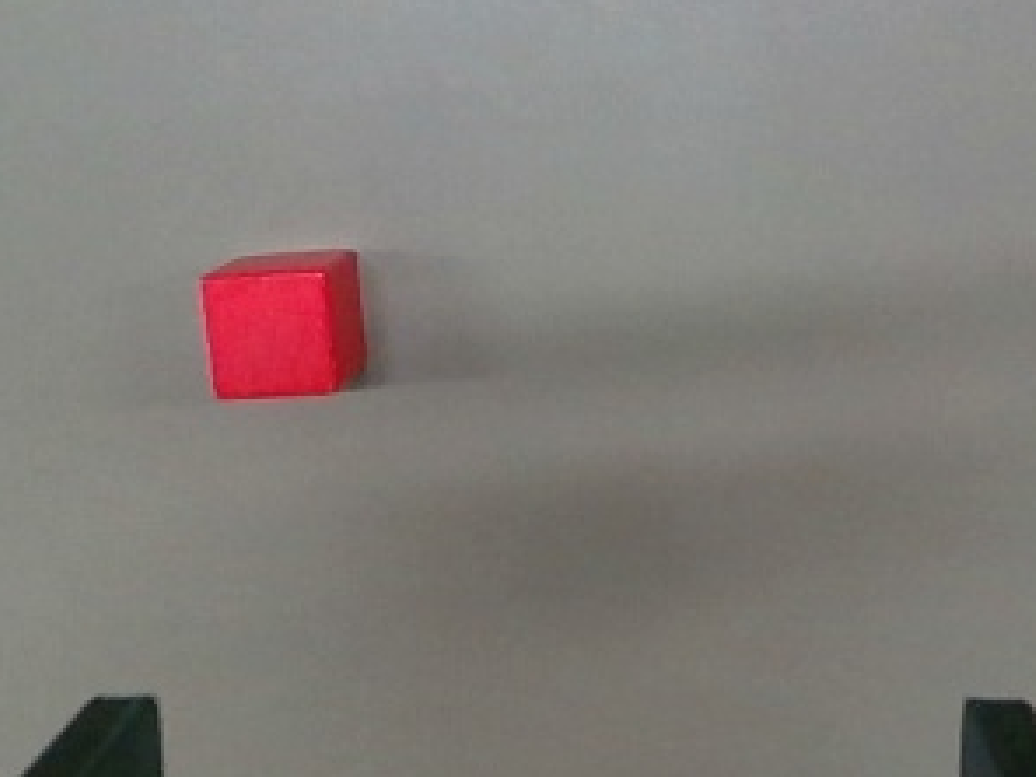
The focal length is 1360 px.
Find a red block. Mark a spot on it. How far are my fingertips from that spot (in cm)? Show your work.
Where the fingertips would meet: pixel (566, 731), depth: about 16.4 cm
Red block: pixel (285, 334), depth: about 50.6 cm
Forward = object depth - fingertip depth = 50.6 - 16.4 = 34.2 cm
Right of the fingertips: about -12.6 cm
Down from the fingertips: about -1.9 cm
Total distance = sqrt(forward^2 + right^2 + down^2) = sqrt(34.2^2 + (-12.6)^2 + (-1.9)^2) = 36.5 cm
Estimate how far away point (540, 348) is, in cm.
55.7
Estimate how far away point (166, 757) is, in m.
0.58
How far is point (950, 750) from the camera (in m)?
0.58
